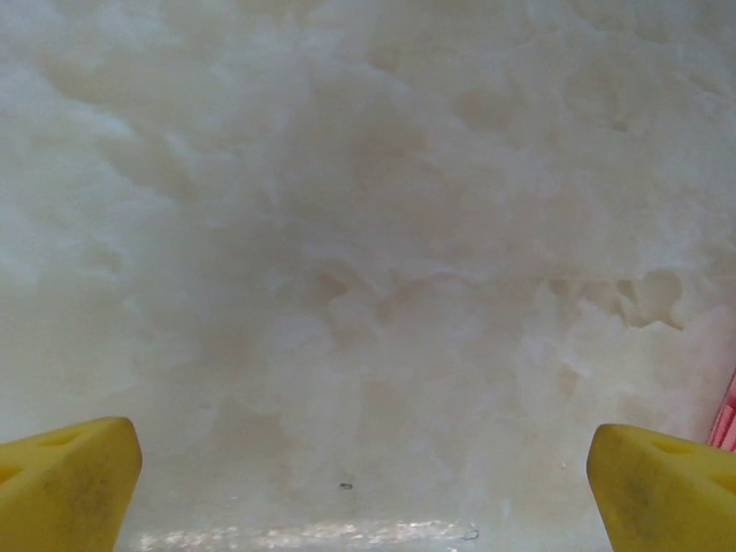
<question>What's the distance to the surface at (x=503, y=261) from the camera position? [inches]</question>
<answer>6.9 inches</answer>
<question>Is distance camera to the surface at (x=669, y=177) smaller than 5 inches?</question>
<answer>no</answer>
<question>is the camera less than 4 inches away from the surface at (x=446, y=222)</question>
<answer>no</answer>
<question>How far does the surface at (x=376, y=436) lie from the point of view of this shot? [inches]</question>
<answer>6.2 inches</answer>
<question>what is distance between the surface at (x=303, y=130) and the surface at (x=446, y=222)
[inches]</question>
<answer>2.4 inches</answer>
<question>Of the surface at (x=303, y=130) and the surface at (x=618, y=259), which is a longer way from the camera?</question>
<answer>the surface at (x=618, y=259)</answer>
<question>Give the 3D distance separating the surface at (x=669, y=177) and the surface at (x=503, y=261). [inches]</question>
<answer>3.9 inches</answer>
